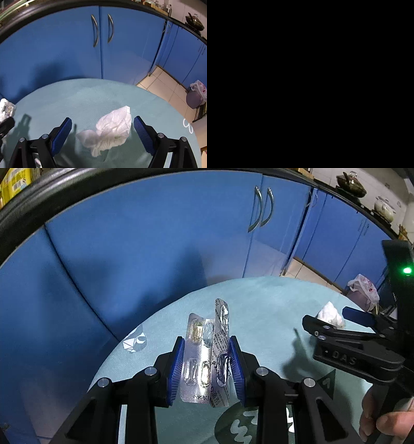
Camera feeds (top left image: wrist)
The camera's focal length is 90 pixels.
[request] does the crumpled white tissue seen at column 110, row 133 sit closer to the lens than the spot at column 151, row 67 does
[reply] yes
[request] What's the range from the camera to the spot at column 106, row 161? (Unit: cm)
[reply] It's about 9.2 cm away.
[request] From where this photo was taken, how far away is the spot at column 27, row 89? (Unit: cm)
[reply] 20.0 cm.
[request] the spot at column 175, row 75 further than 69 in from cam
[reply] no
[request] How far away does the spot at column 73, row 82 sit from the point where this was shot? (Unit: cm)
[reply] Approximately 19.8 cm.
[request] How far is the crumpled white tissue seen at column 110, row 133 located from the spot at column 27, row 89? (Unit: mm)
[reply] About 257 mm, straight-line.
